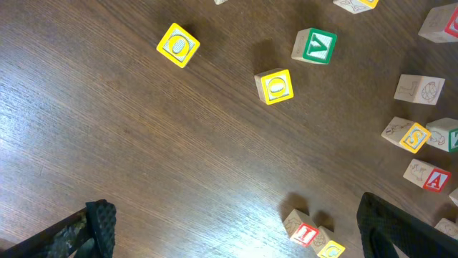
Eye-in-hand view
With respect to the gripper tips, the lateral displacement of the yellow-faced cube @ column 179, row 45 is 1.9 in to the left.
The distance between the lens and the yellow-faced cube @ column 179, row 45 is 8.6 in.
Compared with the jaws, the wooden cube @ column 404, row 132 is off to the right.
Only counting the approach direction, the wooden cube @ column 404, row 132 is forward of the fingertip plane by 7.0 in.
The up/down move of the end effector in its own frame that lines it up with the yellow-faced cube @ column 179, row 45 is 1.8 in up.
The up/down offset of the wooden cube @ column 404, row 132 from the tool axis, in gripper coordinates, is 2.1 in down.
